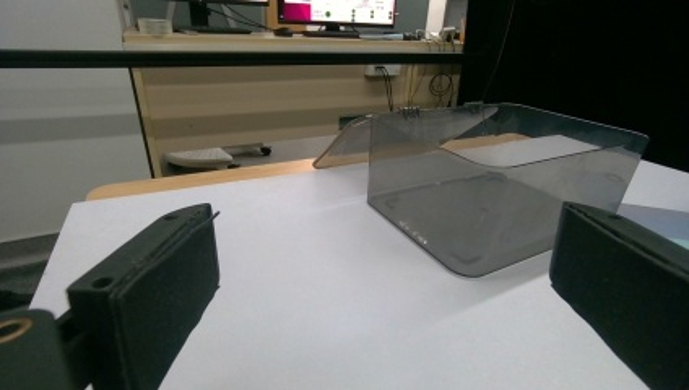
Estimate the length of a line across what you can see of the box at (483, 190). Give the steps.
Actual size ≈ 25.5 cm
Edges: (368, 190), (624, 190)
Size in pixels = 624 - 368 = 256 px
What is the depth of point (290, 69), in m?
1.42
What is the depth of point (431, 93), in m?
1.77
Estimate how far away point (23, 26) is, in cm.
100.5
